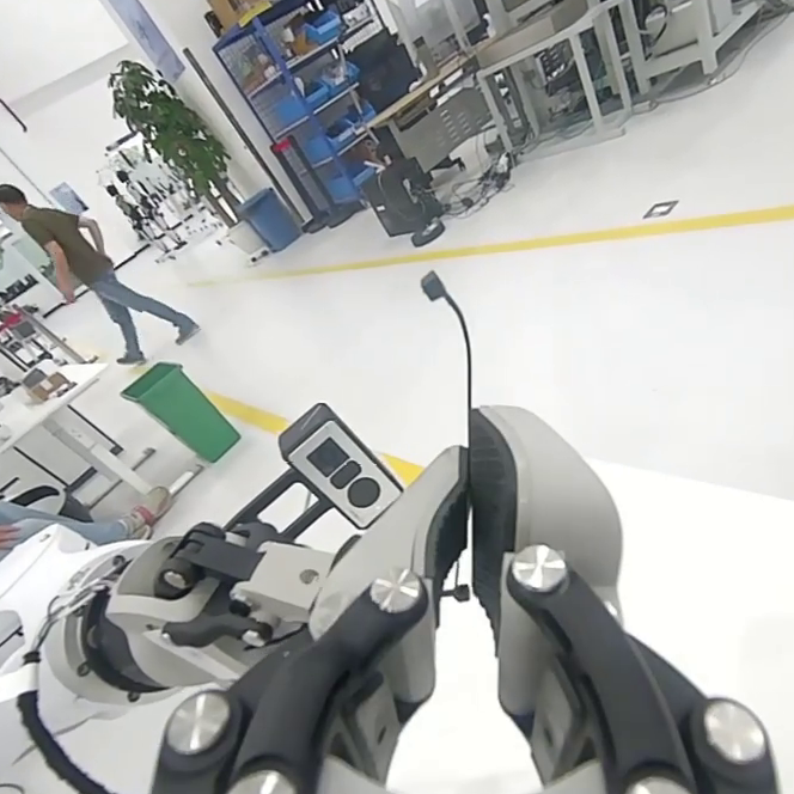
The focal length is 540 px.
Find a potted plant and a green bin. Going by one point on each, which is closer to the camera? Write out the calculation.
Potted plant: at (172, 133), depth ≈ 452.5 cm
Green bin: at (162, 391), depth ≈ 234.8 cm
Compare the depths: 234.8 < 452.5
Answer: green bin
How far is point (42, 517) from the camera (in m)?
2.014
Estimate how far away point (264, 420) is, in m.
2.667
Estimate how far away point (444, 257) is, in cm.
314.4
